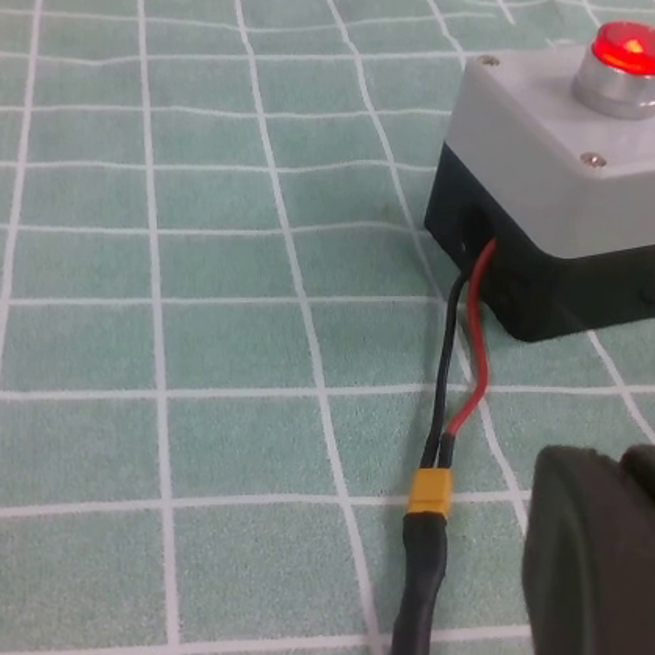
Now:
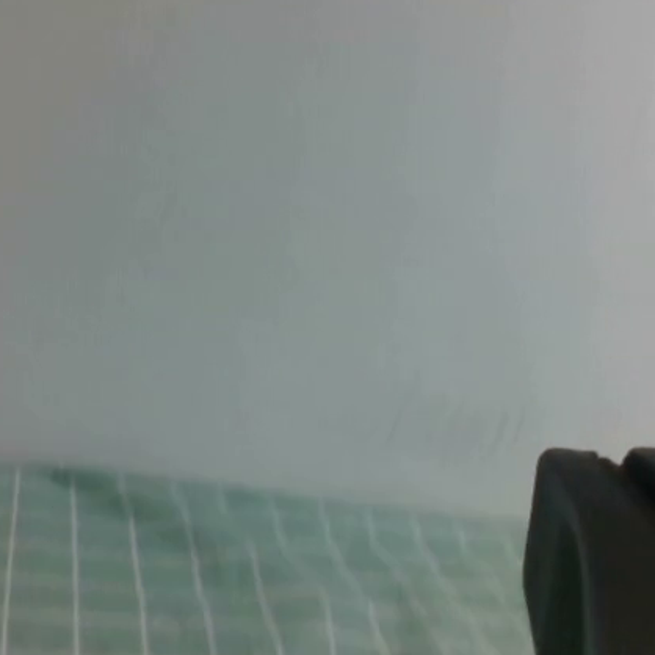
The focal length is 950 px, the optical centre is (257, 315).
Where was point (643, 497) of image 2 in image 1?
on the gripper
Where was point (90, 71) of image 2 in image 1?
out of view
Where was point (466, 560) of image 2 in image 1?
out of view
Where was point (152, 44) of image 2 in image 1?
out of view
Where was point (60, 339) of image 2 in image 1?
out of view
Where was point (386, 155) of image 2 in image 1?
out of view
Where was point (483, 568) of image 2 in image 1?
out of view
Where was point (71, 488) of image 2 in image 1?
out of view
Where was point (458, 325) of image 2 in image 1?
out of view
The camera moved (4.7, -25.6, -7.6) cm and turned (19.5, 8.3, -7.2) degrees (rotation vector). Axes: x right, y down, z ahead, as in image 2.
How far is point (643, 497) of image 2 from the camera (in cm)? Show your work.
Match in image 1: it moves with the camera, so can't triangulate
Estimated depth ~ 10.1 cm
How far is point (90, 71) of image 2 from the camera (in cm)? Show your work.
Match in image 1: out of view, so can't triangulate
Estimated depth ~ 60.3 cm
